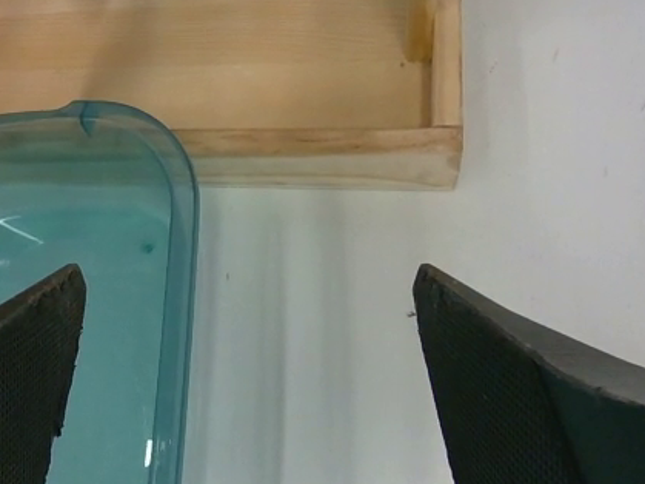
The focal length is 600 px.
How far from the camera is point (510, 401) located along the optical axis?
0.100 m

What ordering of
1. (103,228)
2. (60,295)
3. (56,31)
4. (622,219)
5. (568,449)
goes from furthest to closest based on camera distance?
(56,31) → (103,228) → (622,219) → (60,295) → (568,449)

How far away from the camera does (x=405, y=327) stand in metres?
0.362

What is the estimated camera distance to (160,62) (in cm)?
44.5

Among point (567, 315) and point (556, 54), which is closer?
point (567, 315)

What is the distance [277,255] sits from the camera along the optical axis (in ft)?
1.268

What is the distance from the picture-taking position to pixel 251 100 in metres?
0.423

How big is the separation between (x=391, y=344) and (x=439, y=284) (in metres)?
0.232

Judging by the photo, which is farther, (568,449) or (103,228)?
(103,228)

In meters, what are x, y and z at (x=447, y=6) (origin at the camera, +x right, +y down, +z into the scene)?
(0.077, -0.146, 0.373)

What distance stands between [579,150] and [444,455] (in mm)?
201

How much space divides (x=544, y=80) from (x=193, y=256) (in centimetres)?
26.2

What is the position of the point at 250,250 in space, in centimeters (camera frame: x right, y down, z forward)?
(-4.7, 0.5, 38.9)

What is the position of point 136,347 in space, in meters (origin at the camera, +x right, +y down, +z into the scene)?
(-0.118, 0.067, 0.375)

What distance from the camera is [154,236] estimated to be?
399 millimetres

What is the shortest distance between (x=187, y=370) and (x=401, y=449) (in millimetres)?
130

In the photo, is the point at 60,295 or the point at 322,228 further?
the point at 322,228

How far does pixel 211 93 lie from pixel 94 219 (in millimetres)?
124

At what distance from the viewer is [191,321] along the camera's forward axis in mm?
292

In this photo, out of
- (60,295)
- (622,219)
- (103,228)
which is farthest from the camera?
(103,228)

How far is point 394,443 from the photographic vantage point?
342 mm

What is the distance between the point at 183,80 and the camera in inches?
17.20

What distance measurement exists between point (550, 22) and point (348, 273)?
0.226 metres
